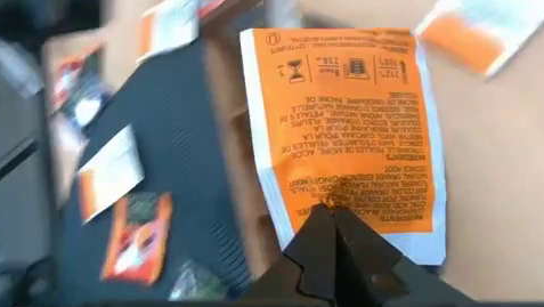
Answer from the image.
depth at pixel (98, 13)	0.188 m.
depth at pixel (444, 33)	0.256 m.
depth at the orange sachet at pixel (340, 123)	0.110 m.
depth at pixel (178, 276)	0.313 m.
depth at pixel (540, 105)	0.215 m.
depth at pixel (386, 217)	0.109 m.
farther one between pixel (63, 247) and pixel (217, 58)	Pixel (63, 247).
